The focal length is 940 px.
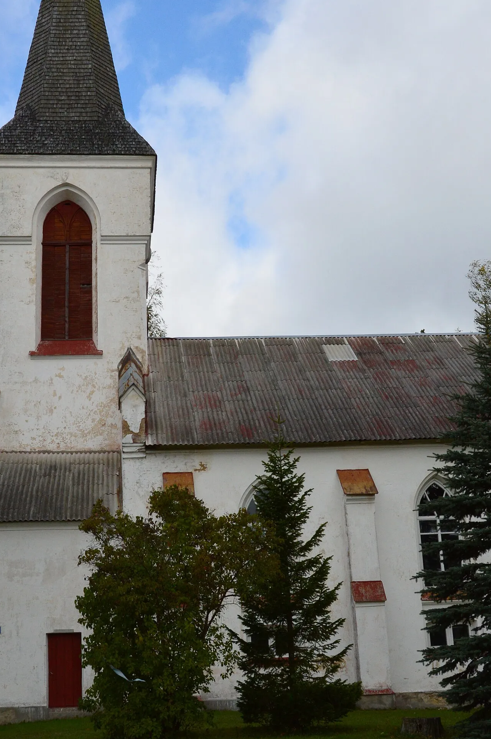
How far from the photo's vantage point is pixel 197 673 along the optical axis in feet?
49.2

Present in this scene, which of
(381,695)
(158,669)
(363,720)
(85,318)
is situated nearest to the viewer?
(158,669)

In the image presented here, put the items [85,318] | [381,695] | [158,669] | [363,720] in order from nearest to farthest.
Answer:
[158,669] → [363,720] → [381,695] → [85,318]

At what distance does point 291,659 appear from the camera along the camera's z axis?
1597cm

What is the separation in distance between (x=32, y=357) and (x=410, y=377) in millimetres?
10401

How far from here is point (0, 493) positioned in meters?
22.8

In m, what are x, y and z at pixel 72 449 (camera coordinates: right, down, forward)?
(-4.52, 2.07, 24.38)

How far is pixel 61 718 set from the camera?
848 inches

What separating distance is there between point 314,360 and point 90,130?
30.2 feet

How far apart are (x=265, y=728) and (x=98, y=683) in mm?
3006

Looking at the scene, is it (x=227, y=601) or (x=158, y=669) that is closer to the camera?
(x=158, y=669)

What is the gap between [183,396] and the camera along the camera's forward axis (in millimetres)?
24783

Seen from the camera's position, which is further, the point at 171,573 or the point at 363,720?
the point at 363,720

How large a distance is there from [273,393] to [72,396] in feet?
17.6

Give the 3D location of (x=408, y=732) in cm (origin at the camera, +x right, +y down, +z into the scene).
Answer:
(245, 543, 1445)

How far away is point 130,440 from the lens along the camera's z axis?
2299 cm

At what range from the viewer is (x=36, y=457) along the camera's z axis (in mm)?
24100

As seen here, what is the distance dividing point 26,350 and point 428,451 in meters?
10.8

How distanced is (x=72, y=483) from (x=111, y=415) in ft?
7.42

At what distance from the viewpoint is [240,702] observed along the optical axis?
1615 cm

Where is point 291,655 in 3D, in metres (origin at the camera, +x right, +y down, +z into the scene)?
(0.76, 4.78, 15.99)

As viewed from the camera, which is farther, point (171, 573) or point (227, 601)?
point (227, 601)

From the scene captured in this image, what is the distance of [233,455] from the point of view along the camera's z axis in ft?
76.4
